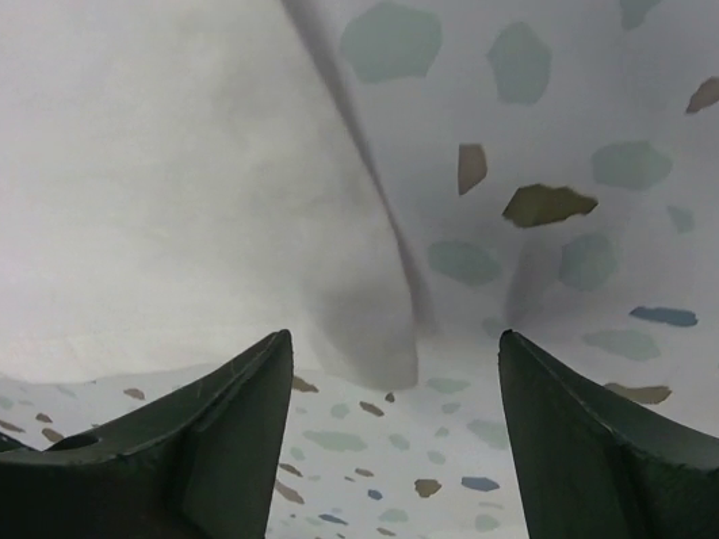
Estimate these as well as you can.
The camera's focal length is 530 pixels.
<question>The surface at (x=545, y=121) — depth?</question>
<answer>The camera is 0.108 metres from the surface at (x=545, y=121).</answer>
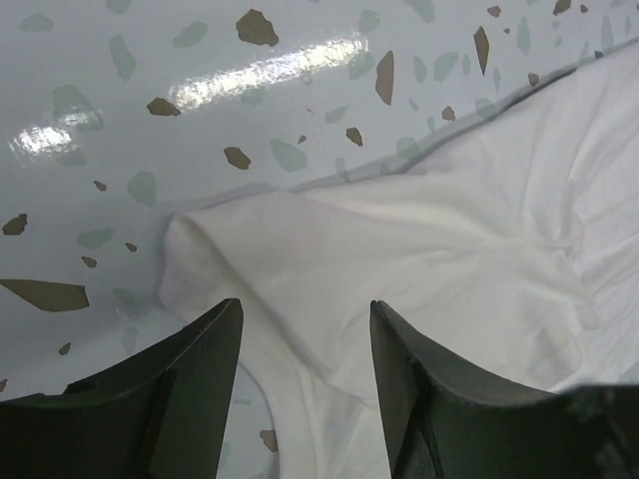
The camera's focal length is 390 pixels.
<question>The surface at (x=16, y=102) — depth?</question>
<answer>The camera is 0.144 metres from the surface at (x=16, y=102).</answer>
